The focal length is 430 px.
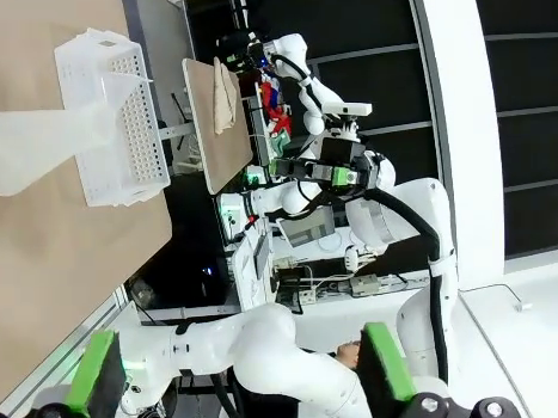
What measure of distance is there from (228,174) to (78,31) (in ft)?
4.917

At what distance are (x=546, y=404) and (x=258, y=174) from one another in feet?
9.453

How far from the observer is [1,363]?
0.394m

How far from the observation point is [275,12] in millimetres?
4702

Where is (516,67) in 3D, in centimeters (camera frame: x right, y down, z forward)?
(279.8, -164.3, 434.3)

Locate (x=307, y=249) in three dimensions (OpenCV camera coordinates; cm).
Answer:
(20.3, 28.0, 302.8)

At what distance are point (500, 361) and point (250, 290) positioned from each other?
8.699 feet

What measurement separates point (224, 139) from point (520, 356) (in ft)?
10.669

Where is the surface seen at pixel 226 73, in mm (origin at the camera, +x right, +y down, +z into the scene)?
(-300, -798, 2442)

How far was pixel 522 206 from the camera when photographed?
4.756 meters

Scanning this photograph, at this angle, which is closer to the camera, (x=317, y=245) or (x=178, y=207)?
(x=178, y=207)

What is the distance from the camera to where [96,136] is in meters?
0.419

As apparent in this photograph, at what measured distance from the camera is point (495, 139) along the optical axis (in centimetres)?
451.7

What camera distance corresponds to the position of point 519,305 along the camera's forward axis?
13.583 feet

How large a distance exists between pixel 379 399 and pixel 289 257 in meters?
2.896

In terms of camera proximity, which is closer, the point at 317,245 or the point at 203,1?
the point at 317,245

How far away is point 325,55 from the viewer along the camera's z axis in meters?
4.768

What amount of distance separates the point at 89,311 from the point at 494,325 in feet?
14.123

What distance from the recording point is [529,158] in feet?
15.089

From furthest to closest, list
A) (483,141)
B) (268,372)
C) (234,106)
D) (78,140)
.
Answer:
(483,141), (234,106), (268,372), (78,140)

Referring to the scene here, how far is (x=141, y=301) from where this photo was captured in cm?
244.4

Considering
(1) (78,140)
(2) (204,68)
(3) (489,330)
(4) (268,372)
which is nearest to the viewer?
(1) (78,140)

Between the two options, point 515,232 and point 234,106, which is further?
point 515,232
